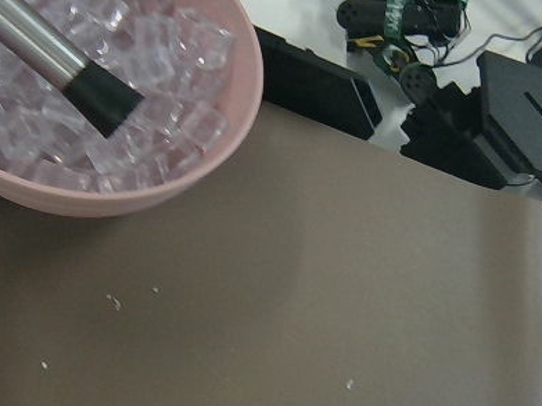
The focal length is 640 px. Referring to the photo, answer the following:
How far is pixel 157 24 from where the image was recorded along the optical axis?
406 mm

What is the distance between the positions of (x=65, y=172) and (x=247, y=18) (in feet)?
0.460

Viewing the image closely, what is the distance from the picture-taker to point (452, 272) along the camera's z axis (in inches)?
19.66

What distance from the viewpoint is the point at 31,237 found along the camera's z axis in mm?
393

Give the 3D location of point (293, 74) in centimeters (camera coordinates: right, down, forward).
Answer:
(1.7, -9.7, 49.7)

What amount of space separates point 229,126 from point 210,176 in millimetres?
83

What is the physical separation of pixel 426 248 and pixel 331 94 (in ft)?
0.460

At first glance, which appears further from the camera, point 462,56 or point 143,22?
point 462,56

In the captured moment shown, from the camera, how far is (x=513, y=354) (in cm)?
48.8

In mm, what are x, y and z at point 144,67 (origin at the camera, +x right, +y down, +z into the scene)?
(-76, -82, 403)

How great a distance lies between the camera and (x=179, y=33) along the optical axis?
1.350ft

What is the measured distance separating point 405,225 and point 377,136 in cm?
18.5

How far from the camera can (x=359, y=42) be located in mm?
674

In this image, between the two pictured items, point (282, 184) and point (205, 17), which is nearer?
point (205, 17)

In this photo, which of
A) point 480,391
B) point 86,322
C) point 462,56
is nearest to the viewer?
point 86,322

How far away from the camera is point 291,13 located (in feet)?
2.272

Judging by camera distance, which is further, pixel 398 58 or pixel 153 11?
pixel 398 58

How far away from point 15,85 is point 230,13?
13.2 centimetres

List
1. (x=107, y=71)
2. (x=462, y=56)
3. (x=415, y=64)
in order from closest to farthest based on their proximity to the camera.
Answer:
(x=107, y=71)
(x=415, y=64)
(x=462, y=56)

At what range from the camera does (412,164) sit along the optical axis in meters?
0.532

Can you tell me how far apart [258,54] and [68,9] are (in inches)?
4.45

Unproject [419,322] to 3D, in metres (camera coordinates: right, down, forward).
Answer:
(0.110, 0.088, 0.468)

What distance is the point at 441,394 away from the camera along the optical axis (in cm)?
44.9
